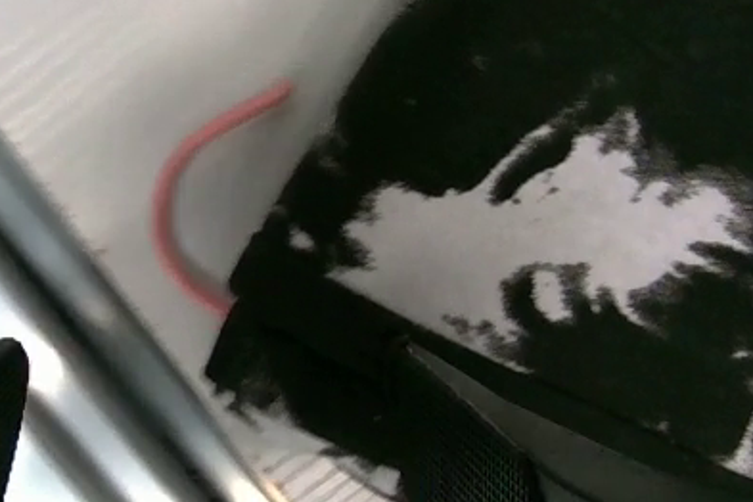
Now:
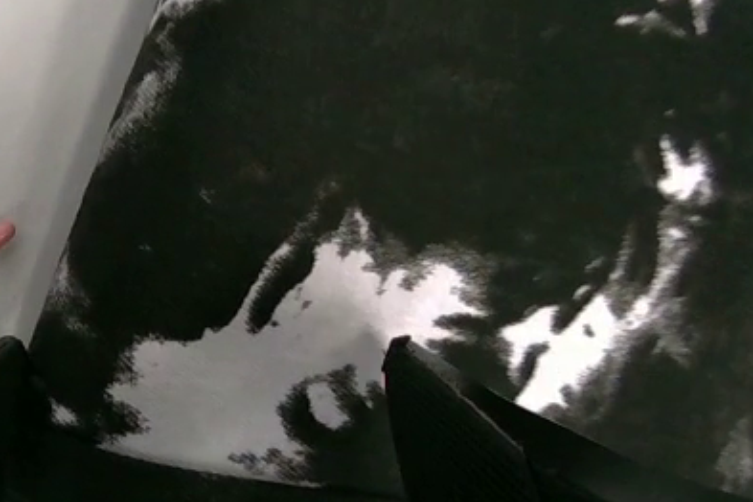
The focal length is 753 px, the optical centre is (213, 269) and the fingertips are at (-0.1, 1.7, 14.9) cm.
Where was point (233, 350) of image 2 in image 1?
[470, 216]
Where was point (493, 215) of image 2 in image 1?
out of view
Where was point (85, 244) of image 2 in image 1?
[355, 94]
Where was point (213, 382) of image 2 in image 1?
[444, 241]
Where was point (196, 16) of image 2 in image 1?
out of view
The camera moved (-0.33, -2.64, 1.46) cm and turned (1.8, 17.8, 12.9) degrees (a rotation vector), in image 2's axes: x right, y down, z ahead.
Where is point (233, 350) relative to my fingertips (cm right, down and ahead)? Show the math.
Same point in image 1: (470, 216)
Lens distortion: small
With the camera's turn undone = (470, 216) rotated by (-1.8, -17.8, -12.9) degrees = (214, 214)
Shift in y = 214 - 350 = -136 px
Pixels from centre = 214 - 269 = -55 px
Depth = (focal length * move down - pixels from centre * move ahead) / shift = (753 * (-2.64) - (-55) * 1.46) / (-136) = (-1987.92 - (-80.3)) / (-136) = -1907.62 / (-136) = 14.0 cm
Right of the camera = (x - centre x) * depth / focal length = (233 - 213) * 14.0 / 753 = 0.4 cm
Down from the camera = (y - centre y) * depth / focal length = (350 - 269) * 14.0 / 753 = 1.5 cm
Offset = (right, down, depth) - fingertips = (0.4, 1.5, 14.0) - (-0.1, 1.7, 14.9) = (0.5, -0.2, -0.9) cm
If I closed now, would that point be between the fingertips? yes
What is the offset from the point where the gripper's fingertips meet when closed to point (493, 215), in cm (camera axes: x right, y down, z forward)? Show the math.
Same point in image 1: out of view, so can't triangulate
Depth: about 15.6 cm
Right of the camera = (x - centre x) * depth / focal length = (493 - 213) * 15.6 / 753 = 5.8 cm
Down from the camera = (y - centre y) * depth / focal length = (215 - 269) * 15.6 / 753 = -1.1 cm
Offset = (right, down, depth) - fingertips = (5.8, -1.1, 15.6) - (-0.1, 1.7, 14.9) = (5.9, -2.8, 0.7) cm
If I closed now, would that point be between the fingertips? no
